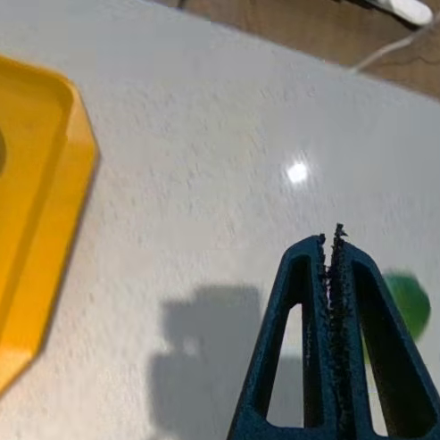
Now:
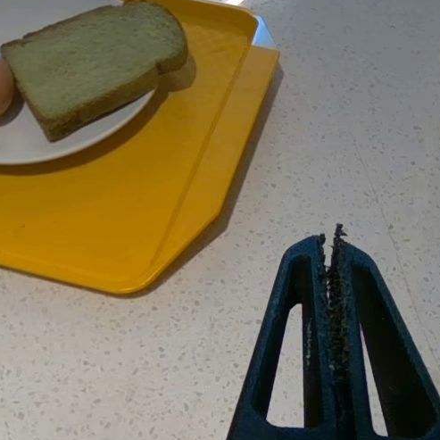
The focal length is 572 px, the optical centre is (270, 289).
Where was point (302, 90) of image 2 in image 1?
[120, 179]
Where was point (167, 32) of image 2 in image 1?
out of view
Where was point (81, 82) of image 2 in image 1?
out of view
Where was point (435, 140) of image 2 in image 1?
[246, 242]
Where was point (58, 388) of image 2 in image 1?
out of view
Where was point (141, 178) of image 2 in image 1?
out of view
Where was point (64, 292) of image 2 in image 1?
out of view
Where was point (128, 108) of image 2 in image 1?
out of view
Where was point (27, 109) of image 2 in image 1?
out of view
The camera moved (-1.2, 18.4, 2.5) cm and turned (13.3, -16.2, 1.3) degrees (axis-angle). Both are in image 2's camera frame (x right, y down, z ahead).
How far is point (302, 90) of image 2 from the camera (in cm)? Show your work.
In image 1: (120, 179)
Lens distortion: small
Corrected for the turn = (120, 179) rotated by (-13.3, 16.2, -1.3) degrees = (286, 317)
Shift in y = 317 - 90 = 227 px
Pixels from centre = 317 - 289 = 28 px
Depth = (focal length * move down - pixels from centre * move ahead) / shift = (572 * 18.4 - 28 * 2.5) / 227 = (10524.8 - 70) / 227 = 10454.8 / 227 = 46.1 cm
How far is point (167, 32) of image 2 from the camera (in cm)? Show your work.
In image 1: out of view, so can't triangulate
Depth by eye ~ 42.1 cm
